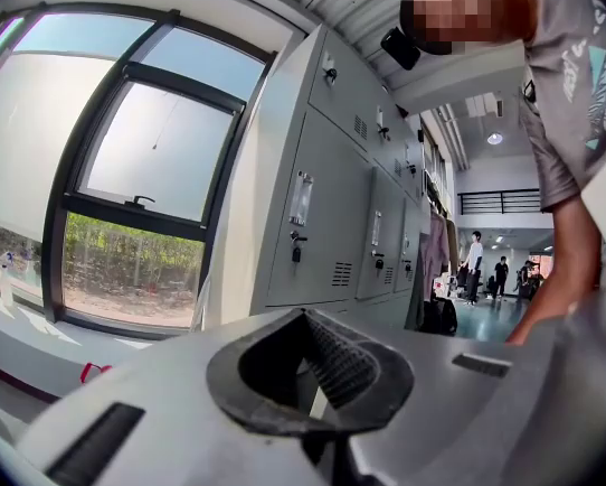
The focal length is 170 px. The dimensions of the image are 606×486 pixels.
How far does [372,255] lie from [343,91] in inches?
20.71

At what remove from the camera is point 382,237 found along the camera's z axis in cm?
55.4

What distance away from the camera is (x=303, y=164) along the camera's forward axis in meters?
0.33

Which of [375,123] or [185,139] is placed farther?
[185,139]

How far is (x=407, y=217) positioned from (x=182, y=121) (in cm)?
133.2

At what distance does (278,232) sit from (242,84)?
52.41 inches

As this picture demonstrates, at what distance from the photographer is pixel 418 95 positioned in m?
1.13

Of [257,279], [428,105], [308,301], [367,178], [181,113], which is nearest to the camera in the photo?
[257,279]

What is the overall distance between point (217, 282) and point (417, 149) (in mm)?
1242

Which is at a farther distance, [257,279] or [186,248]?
[186,248]

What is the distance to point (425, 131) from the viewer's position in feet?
11.95

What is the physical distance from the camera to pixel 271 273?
310mm

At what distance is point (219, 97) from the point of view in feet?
2.59

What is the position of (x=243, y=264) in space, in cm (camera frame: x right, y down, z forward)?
(-12.7, 4.7, 34.8)

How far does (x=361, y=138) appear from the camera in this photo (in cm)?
45.5

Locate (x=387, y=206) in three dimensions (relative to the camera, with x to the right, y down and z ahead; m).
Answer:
(0.305, -0.129, 0.564)

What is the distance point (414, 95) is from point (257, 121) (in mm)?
1768

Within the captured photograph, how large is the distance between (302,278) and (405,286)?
65.9 cm

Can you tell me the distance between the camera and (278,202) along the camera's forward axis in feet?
1.00

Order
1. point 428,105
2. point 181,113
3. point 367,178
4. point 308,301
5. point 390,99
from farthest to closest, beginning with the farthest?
point 428,105, point 181,113, point 390,99, point 367,178, point 308,301

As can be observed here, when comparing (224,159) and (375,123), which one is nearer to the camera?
(375,123)

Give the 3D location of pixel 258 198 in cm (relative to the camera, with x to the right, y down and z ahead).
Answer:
(-9.4, -9.4, 34.4)

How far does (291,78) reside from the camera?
1.221ft
